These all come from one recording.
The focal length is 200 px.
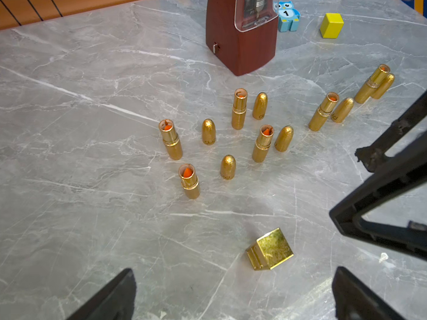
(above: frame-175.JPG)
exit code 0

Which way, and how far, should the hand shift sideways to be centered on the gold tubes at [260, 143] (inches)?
right 1
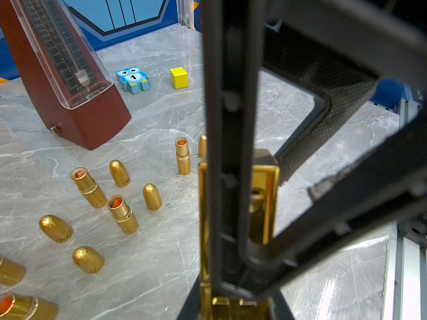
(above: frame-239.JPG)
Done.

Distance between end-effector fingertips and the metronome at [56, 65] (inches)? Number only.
13
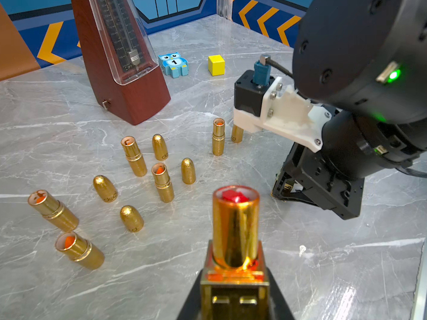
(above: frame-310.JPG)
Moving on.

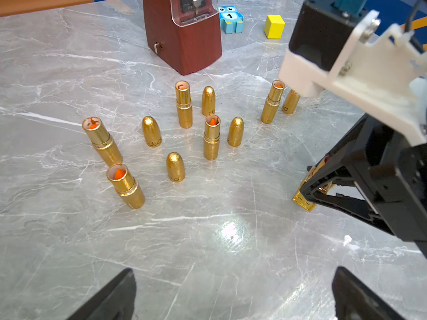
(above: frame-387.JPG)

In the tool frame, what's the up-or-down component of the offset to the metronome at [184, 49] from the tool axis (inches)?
up 4
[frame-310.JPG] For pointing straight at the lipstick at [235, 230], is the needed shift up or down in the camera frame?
up
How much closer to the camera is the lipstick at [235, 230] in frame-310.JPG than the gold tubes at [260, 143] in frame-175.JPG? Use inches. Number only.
7
